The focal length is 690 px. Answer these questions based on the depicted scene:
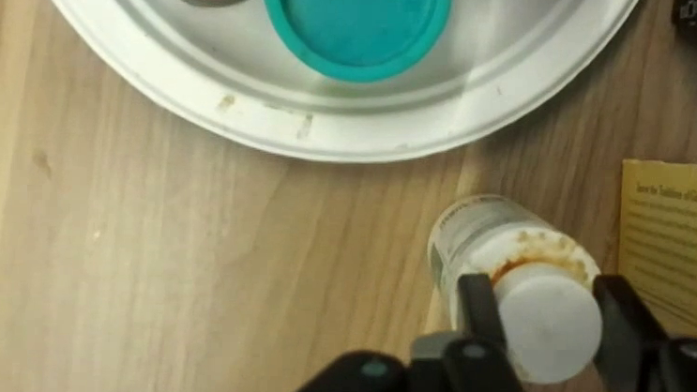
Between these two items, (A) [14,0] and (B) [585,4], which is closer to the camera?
(B) [585,4]

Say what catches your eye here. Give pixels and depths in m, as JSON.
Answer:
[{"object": "white plate", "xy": [371, 138], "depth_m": 0.225}]

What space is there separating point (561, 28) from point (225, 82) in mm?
110

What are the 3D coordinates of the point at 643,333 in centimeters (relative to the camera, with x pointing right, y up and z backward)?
(5.8, -2.7, -13.0)

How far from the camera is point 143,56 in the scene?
226mm

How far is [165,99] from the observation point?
0.227 m

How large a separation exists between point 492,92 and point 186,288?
0.127 meters

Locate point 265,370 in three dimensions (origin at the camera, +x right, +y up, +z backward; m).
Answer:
(-0.030, -0.064, -0.254)

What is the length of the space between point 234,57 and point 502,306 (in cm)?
13.0

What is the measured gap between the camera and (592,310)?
0.155 meters

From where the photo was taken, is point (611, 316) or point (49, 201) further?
point (49, 201)

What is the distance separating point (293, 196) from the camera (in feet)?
0.814

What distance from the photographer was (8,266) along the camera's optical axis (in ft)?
0.828

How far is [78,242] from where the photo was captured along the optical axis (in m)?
0.251

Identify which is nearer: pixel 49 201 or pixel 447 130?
pixel 447 130

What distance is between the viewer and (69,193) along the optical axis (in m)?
0.250

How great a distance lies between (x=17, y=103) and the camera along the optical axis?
24.8cm

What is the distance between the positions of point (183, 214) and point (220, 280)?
2.7 centimetres
